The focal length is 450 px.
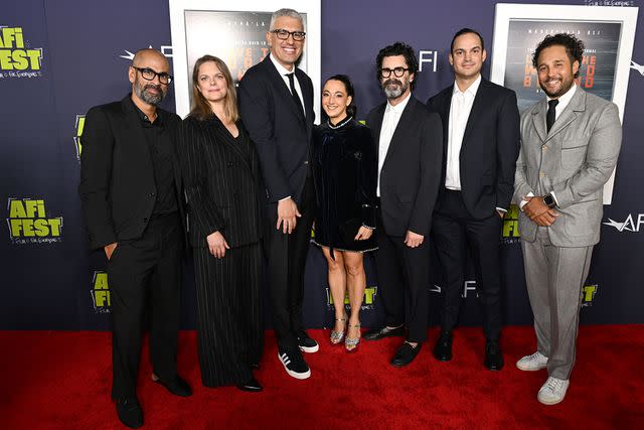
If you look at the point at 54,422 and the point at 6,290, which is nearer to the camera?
the point at 54,422

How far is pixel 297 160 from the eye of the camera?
260 cm

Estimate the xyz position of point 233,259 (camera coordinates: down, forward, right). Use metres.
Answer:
(0.24, 2.47, -0.49)

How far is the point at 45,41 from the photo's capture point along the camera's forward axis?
9.78 feet

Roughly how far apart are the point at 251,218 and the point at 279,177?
0.27m

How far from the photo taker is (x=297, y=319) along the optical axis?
308 centimetres

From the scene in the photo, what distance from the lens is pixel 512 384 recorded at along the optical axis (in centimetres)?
269

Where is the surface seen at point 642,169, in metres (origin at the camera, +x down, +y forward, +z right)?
(-0.34, 3.34, 2.39)

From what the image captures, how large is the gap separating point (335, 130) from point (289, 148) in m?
0.31

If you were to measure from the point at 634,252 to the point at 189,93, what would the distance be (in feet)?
11.6

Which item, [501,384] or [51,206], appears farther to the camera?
[51,206]

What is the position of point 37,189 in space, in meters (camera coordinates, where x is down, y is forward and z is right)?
(-0.18, 3.19, -2.02)

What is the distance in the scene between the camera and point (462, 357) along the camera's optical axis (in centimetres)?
299

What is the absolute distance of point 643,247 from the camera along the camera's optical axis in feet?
11.4

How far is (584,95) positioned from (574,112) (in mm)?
116

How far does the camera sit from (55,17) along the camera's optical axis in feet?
9.66

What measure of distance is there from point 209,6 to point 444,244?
2.18 metres

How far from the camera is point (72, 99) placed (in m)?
3.06

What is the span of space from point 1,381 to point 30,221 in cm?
109

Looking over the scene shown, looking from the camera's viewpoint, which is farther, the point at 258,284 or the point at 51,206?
the point at 51,206

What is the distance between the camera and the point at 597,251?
3459mm
